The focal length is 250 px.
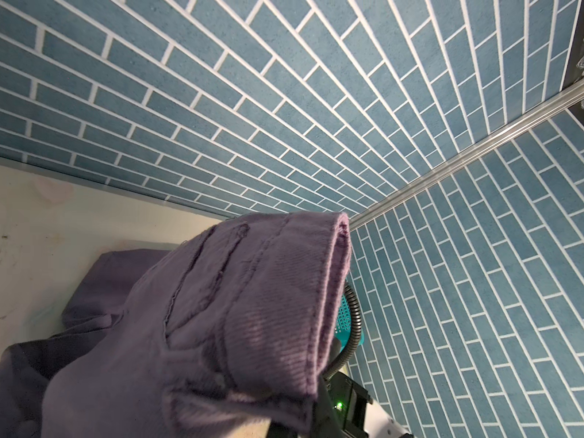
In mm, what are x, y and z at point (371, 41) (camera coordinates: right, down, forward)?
(132, -272, 426)

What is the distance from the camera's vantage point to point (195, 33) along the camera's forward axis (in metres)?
0.37

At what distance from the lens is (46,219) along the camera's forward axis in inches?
17.95

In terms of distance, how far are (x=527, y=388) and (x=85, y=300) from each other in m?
0.99

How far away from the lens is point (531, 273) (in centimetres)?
60.6

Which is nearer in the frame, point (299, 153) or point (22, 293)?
point (22, 293)

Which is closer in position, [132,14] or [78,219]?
[132,14]

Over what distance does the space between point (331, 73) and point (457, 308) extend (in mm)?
696

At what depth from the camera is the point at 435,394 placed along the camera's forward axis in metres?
0.68

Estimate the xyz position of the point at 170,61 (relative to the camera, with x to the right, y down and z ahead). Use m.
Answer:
(-0.179, -0.216, 0.390)

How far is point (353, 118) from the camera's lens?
1.830 ft

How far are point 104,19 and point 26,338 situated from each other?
0.43 metres

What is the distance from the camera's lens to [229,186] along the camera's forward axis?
0.66 m

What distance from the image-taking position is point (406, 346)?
773 mm

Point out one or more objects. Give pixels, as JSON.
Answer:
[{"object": "waistband", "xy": [282, 303]}]

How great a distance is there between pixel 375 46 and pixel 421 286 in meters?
0.66

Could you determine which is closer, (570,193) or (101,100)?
(101,100)

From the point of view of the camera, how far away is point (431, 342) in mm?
724
